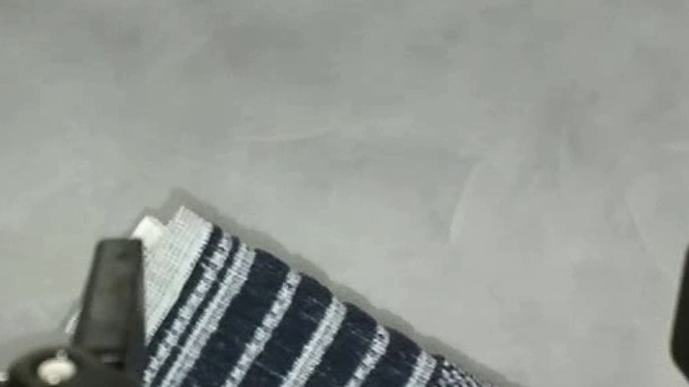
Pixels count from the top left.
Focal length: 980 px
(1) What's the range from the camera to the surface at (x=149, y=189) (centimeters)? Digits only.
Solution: 36
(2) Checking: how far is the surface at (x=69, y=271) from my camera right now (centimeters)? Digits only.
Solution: 36
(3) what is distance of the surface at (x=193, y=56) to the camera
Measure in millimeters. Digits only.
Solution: 351
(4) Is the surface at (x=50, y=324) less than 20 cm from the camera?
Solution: nope
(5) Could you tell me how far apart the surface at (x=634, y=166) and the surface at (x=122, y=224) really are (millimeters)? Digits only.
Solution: 189
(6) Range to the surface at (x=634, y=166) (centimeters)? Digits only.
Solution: 37
